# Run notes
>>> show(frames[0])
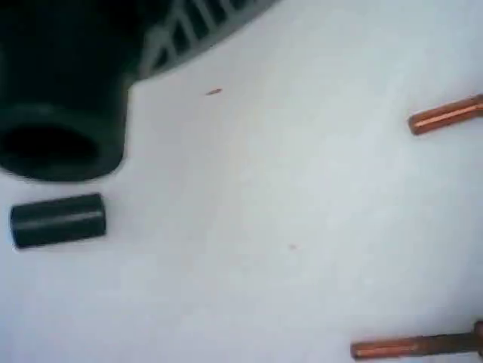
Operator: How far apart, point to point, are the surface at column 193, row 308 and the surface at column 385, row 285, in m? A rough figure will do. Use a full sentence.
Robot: The actual distance between the surface at column 193, row 308 and the surface at column 385, row 285 is close to 0.16 m.
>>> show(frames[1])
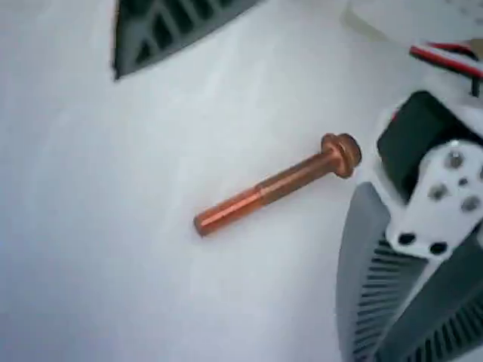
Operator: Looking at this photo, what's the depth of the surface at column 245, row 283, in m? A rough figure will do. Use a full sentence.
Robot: From the look of it, the surface at column 245, row 283 is 0.28 m from the camera.
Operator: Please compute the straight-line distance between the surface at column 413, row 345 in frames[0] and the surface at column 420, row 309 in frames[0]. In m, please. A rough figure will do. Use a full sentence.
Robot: A straight line from the surface at column 413, row 345 in frames[0] to the surface at column 420, row 309 in frames[0] would be 0.03 m long.
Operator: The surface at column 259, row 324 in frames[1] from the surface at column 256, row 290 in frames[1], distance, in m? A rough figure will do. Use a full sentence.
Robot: The surface at column 259, row 324 in frames[1] and the surface at column 256, row 290 in frames[1] sit about 0.03 m from each other.
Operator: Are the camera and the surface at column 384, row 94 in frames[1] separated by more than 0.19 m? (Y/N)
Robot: Y.
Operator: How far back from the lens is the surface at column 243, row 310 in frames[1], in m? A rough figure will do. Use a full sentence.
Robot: The estimated depth of the surface at column 243, row 310 in frames[1] from the camera is 0.28 m.
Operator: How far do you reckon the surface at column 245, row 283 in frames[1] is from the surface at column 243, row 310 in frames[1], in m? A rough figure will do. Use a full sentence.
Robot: Between the surface at column 245, row 283 in frames[1] and the surface at column 243, row 310 in frames[1], the distance is 0.02 m.
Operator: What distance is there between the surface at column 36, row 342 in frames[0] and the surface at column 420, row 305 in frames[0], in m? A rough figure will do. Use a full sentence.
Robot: A string stretched from the surface at column 36, row 342 in frames[0] to the surface at column 420, row 305 in frames[0] would measure 0.31 m.
